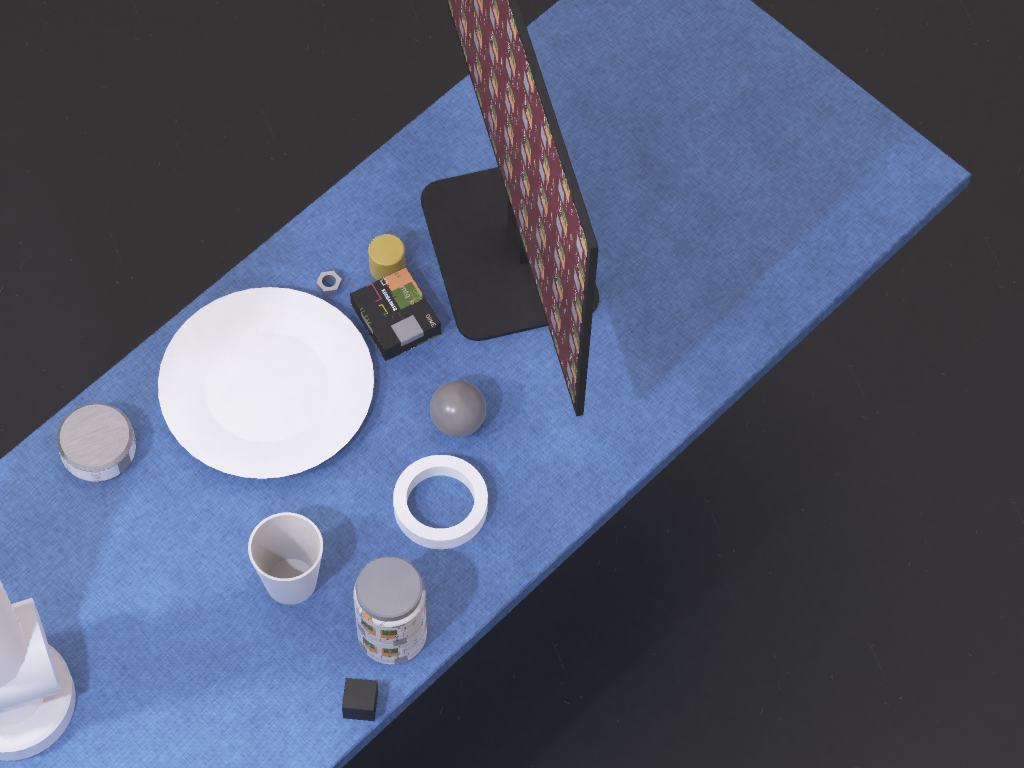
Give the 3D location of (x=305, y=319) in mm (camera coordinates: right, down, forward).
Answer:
(-238, -74, 2898)

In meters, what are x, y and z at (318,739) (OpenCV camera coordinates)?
(-0.206, 0.378, 2.677)

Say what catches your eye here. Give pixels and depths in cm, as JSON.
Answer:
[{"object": "plate", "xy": [265, 382], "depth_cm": 286.8}, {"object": "jar", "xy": [390, 610], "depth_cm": 260.2}]

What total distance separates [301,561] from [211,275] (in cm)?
96.7

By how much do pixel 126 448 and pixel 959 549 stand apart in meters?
1.249

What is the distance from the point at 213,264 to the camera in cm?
365.2

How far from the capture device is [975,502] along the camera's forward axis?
3.496 m

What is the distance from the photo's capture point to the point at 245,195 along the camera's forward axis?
145.93 inches

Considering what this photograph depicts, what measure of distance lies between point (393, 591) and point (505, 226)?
1.784 feet

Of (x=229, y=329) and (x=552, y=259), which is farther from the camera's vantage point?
(x=229, y=329)

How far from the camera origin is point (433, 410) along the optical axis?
2809 millimetres

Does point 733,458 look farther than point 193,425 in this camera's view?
Yes

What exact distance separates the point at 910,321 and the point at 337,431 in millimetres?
1117

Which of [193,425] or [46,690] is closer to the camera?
[46,690]

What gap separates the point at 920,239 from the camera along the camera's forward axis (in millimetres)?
3690

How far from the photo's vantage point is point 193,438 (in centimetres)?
282.2

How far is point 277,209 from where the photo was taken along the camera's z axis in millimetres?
3697

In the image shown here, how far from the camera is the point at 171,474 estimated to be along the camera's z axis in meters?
2.817
